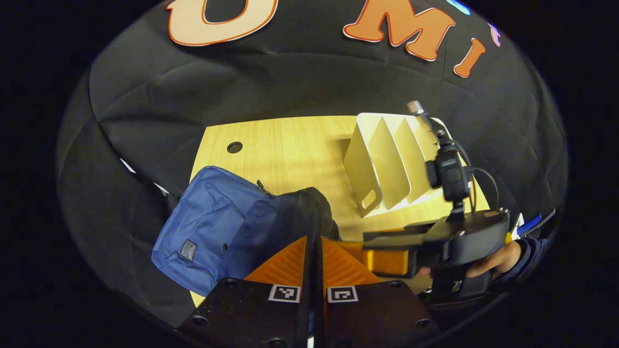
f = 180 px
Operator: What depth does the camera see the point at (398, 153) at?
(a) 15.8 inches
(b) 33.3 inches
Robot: a
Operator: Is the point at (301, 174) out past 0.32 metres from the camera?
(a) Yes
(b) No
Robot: a
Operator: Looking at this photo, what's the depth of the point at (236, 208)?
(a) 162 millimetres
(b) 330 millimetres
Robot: b
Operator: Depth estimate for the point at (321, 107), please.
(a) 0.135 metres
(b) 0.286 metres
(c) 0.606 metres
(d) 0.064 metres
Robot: c
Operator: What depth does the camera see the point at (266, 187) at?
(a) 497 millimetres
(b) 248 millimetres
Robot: a
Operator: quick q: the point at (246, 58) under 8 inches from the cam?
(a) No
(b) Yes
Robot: a
